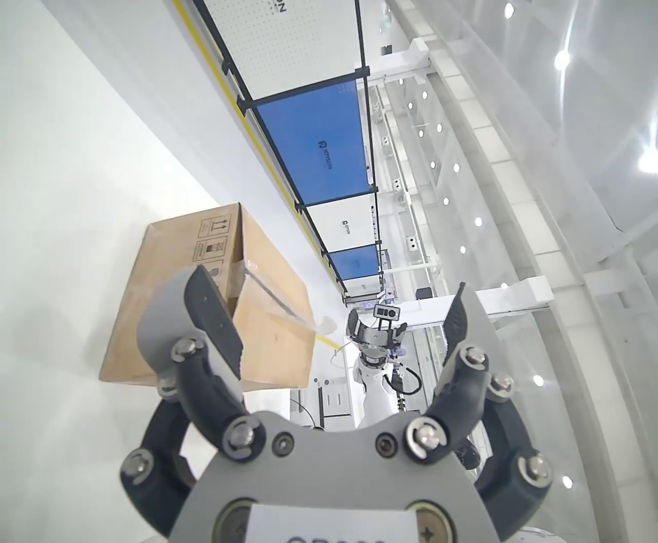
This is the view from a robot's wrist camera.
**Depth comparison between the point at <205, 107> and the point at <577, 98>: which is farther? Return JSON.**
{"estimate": "point at <577, 98>"}

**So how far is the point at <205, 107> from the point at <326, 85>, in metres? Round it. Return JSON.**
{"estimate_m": 1.0}

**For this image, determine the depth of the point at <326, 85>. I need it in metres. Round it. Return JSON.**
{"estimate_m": 2.1}

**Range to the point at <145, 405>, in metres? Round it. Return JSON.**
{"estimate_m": 0.3}

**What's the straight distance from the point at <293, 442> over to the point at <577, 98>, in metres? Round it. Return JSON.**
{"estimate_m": 5.9}

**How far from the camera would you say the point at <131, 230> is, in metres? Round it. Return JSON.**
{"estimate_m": 0.3}

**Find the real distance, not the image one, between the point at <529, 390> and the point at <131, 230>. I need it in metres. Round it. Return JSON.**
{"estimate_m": 7.2}

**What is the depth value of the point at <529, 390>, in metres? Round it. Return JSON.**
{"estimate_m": 5.2}

